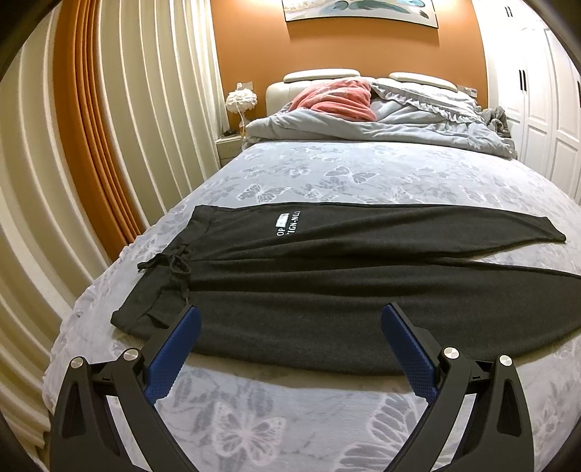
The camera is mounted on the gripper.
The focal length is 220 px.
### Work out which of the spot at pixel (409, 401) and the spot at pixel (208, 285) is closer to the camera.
spot at pixel (409, 401)

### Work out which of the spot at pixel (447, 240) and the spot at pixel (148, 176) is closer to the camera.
spot at pixel (447, 240)

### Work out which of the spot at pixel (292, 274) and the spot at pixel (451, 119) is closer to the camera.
spot at pixel (292, 274)

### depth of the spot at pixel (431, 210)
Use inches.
15.3

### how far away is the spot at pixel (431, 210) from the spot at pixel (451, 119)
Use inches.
49.8

